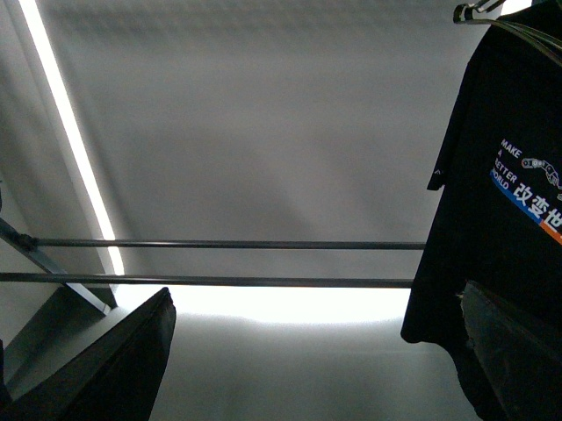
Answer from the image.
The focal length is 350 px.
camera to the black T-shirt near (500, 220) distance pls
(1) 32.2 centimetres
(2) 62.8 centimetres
(2) 62.8 centimetres
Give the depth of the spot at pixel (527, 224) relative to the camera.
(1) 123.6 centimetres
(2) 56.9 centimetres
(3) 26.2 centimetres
(2) 56.9 centimetres
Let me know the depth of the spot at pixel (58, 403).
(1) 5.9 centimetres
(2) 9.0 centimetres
(1) 5.9 centimetres
